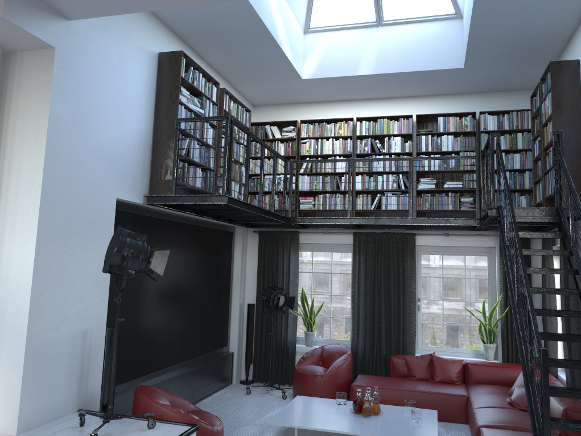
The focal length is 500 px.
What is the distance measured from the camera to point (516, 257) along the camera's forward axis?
4.32 meters

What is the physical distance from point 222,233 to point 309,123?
7.47 ft

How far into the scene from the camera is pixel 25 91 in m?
4.10

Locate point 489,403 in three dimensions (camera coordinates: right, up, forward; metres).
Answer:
(2.22, -2.07, 5.73)

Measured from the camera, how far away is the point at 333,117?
322 inches

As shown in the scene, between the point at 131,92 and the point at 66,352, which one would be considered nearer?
the point at 66,352

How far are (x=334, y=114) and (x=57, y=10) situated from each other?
4878 millimetres

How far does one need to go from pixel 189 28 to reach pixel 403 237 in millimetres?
4212

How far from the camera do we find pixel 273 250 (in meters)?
8.10

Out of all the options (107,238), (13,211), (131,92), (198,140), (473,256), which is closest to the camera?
(13,211)

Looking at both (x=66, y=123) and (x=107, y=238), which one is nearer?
(x=66, y=123)

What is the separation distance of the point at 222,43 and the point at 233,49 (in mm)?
194

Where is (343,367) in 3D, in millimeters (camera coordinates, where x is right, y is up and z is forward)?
(726, -2033, 6934)

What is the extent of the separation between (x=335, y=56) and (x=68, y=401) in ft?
17.8

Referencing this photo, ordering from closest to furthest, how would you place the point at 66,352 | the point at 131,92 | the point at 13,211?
the point at 13,211 → the point at 66,352 → the point at 131,92

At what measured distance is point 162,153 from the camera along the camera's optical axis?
17.8 feet

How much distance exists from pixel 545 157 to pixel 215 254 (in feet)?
14.9

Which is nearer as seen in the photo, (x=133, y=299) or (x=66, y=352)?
(x=66, y=352)

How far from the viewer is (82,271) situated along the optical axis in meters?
4.44

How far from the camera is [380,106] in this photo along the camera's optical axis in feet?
26.1

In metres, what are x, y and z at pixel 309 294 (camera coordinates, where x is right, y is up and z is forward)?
(0.31, -1.22, 8.11)

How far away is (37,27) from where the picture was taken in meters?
3.87

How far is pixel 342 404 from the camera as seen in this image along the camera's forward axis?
5.96m
